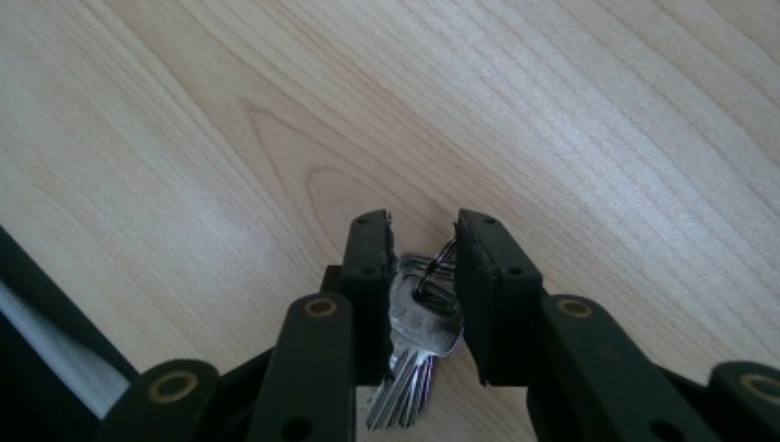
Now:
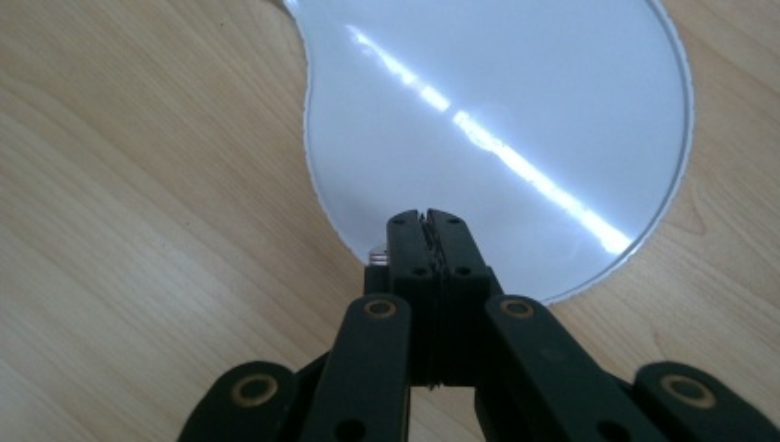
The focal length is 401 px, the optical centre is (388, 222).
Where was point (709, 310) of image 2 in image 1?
out of view
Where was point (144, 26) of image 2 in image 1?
out of view
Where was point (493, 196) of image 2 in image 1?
out of view
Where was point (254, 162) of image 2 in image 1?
out of view
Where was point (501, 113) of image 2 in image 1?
out of view
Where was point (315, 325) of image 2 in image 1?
out of view
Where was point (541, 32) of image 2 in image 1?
out of view
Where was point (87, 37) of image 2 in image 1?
out of view
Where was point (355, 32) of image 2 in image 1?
out of view
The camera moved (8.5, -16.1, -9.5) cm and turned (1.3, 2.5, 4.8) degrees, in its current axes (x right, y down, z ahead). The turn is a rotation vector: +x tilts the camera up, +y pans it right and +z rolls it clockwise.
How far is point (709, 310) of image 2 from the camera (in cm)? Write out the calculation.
Same point in image 1: out of view, so can't triangulate
Estimated depth ~ 18.7 cm
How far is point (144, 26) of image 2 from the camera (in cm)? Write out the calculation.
Same point in image 1: out of view, so can't triangulate
Estimated depth ~ 20.0 cm
